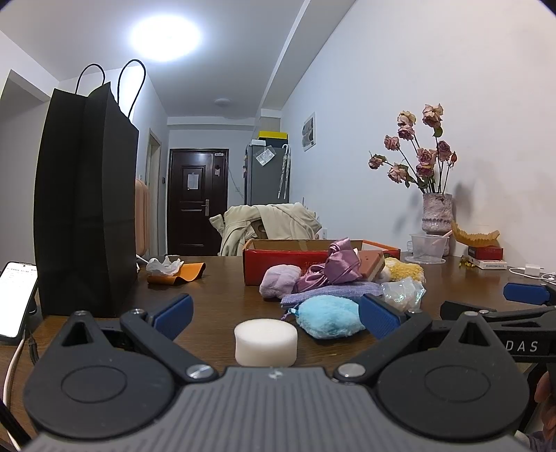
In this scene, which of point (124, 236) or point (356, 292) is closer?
point (356, 292)

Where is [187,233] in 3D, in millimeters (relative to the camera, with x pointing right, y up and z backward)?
(-1712, -33, -4742)

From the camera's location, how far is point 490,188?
67.7 centimetres

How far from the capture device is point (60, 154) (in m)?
0.251

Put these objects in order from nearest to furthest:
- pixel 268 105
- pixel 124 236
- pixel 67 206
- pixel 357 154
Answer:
pixel 67 206 < pixel 124 236 < pixel 357 154 < pixel 268 105

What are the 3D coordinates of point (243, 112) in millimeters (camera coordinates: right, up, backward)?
(-593, 2121, -4246)

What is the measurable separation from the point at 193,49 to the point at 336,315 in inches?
121.56

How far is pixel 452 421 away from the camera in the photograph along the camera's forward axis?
0.033 meters

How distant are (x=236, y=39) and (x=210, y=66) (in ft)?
2.151

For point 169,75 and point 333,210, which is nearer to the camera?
point 333,210

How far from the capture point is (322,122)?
2245mm

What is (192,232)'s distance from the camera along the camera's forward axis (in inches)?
187.50

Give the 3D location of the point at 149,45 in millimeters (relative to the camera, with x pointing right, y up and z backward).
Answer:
(-1385, 2032, -2025)

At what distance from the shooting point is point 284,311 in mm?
368

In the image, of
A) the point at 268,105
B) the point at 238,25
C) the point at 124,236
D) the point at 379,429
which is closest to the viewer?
the point at 379,429

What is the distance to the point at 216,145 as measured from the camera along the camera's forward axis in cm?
475.9

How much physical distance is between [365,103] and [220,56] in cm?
198.8

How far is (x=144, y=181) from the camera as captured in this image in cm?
334.1

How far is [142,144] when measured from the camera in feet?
9.785

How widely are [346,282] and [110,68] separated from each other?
3628 millimetres

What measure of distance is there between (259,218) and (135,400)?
138.0 centimetres

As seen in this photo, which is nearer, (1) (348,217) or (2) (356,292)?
(2) (356,292)

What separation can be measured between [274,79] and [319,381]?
3.426 metres
